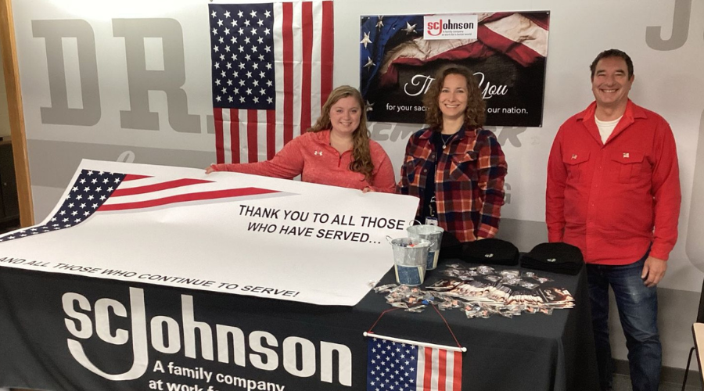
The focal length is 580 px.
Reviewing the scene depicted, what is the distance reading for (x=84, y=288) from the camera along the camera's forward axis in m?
2.12

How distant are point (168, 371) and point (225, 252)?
484mm

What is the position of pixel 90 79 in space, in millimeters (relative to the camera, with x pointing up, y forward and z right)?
(765, 3805, -1723)

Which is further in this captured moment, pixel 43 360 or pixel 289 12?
pixel 289 12

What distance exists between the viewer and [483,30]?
296 cm

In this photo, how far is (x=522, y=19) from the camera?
9.49 feet

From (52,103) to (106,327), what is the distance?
2.44 metres

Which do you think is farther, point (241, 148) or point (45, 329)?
point (241, 148)

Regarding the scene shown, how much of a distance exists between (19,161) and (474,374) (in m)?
3.77

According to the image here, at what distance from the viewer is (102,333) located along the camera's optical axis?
2.13 metres

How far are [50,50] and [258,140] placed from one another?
64.0 inches

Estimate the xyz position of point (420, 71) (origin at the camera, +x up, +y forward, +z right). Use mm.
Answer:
(667, 3109, 368)

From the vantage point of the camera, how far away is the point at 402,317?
1700mm

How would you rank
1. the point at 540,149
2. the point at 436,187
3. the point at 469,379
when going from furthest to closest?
1. the point at 540,149
2. the point at 436,187
3. the point at 469,379

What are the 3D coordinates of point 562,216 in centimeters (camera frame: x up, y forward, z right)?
(-9, 254, 93)

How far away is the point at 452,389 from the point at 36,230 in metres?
1.97

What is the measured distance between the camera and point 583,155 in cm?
235

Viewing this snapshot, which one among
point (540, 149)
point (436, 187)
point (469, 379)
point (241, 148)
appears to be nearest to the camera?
point (469, 379)

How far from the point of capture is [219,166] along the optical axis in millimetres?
2699

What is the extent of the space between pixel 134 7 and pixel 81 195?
1.43 meters

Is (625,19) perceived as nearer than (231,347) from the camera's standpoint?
No

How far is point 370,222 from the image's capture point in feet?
7.67

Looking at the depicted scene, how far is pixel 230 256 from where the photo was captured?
2240 mm
